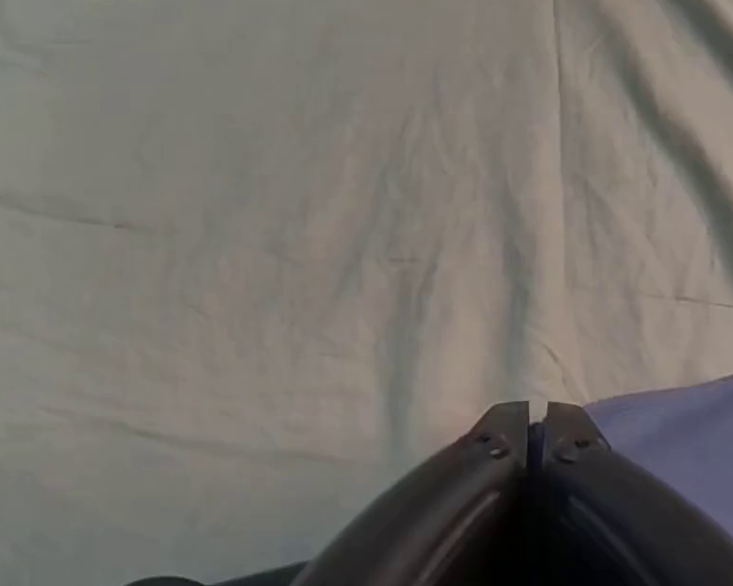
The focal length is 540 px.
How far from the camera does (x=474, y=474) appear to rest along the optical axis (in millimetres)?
86

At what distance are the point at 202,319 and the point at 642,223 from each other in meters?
0.18

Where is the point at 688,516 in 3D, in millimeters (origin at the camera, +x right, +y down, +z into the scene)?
(42, 34, 63)

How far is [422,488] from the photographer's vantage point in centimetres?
8.4

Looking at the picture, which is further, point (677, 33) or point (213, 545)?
point (677, 33)

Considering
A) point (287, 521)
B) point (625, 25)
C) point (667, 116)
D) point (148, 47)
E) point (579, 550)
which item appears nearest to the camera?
point (579, 550)

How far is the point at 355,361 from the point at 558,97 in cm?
14.5

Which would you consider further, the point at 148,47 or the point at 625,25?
the point at 148,47

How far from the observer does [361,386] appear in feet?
0.63

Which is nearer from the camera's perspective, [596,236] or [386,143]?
[596,236]

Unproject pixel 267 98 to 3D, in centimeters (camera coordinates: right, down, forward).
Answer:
(-5.1, -8.9, 24.7)

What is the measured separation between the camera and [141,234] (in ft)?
0.76

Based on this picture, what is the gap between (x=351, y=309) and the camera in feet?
0.66

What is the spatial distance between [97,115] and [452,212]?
202mm

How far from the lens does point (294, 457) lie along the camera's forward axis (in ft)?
0.61

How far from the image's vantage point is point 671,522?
63mm

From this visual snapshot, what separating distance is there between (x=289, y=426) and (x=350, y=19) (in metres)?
0.20

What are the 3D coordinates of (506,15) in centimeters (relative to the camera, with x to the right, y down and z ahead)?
(6.6, -14.2, 24.2)

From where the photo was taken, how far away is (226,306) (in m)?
0.21

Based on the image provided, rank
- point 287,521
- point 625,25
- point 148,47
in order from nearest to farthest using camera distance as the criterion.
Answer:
point 287,521
point 625,25
point 148,47

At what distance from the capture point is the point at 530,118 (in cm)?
21.6

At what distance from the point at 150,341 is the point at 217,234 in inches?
2.04

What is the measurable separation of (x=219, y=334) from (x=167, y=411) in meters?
0.04
